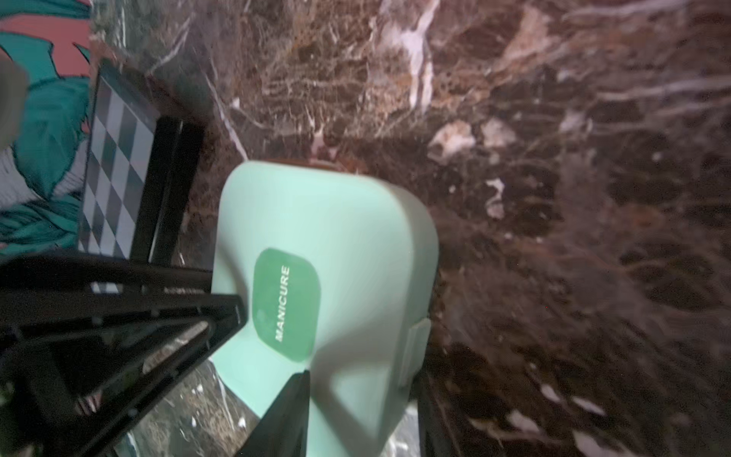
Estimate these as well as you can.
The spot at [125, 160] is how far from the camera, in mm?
That's 198 mm.
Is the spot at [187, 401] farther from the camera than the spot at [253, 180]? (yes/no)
yes
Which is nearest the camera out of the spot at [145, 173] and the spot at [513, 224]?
The spot at [513, 224] is nearer.
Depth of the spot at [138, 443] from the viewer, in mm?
It's 276 mm away.
